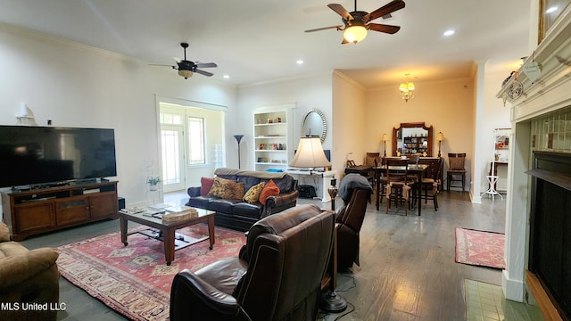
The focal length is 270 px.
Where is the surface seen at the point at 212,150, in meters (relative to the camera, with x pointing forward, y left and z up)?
(9.20, 2.45, 0.35)

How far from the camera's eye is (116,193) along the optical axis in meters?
4.92

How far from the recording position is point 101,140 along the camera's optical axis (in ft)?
16.1

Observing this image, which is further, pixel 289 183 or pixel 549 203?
pixel 289 183

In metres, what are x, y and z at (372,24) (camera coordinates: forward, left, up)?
(3.13, -1.00, 1.56)

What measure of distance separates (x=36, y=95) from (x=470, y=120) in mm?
9716

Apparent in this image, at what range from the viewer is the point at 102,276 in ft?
9.17

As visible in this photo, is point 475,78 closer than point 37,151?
No

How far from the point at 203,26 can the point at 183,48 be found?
114 centimetres

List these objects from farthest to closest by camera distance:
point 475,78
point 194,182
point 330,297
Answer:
point 194,182, point 475,78, point 330,297

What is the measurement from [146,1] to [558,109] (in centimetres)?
408

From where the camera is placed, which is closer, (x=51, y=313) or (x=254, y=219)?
(x=51, y=313)

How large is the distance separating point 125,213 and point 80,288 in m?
1.11

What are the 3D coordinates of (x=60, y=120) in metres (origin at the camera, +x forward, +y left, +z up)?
(4.63, 3.82, 0.67)

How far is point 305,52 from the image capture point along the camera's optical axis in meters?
5.26

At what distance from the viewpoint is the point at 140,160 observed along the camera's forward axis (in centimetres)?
573

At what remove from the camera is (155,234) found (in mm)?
3695

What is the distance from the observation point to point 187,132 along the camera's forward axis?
8.38m

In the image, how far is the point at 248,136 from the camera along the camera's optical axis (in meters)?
8.08

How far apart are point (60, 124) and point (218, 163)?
4.92 meters

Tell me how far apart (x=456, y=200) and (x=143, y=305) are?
6660 millimetres

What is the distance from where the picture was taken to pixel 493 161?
6.74 metres

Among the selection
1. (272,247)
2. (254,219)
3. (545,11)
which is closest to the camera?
(272,247)
